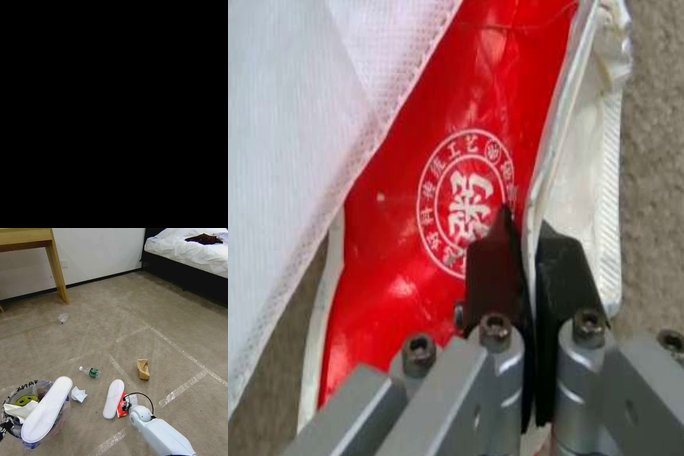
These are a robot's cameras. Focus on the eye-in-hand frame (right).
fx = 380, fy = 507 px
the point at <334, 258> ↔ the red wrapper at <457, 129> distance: 0.06 metres
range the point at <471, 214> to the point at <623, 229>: 0.06 metres
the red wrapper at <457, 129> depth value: 0.14 metres
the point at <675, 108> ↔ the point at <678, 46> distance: 0.02 metres
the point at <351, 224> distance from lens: 0.15 metres
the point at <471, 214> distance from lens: 0.14 metres
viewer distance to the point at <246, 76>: 0.13 metres
